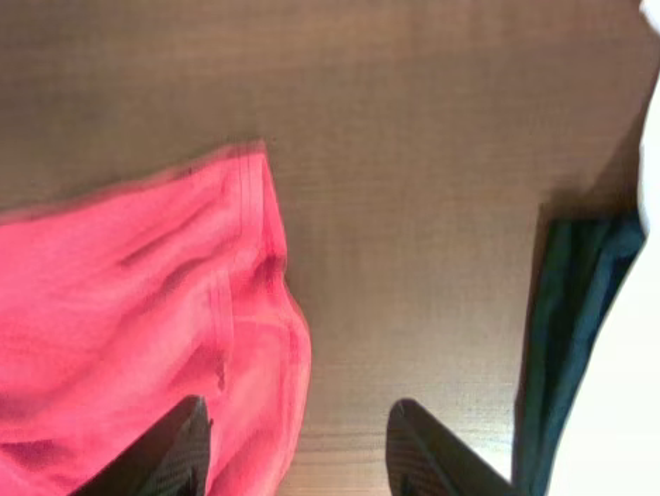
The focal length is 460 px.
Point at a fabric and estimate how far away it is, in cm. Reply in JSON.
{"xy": [593, 247], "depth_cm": 28.1}
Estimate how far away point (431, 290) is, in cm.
30.9
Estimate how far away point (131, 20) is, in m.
0.321
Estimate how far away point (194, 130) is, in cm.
31.9
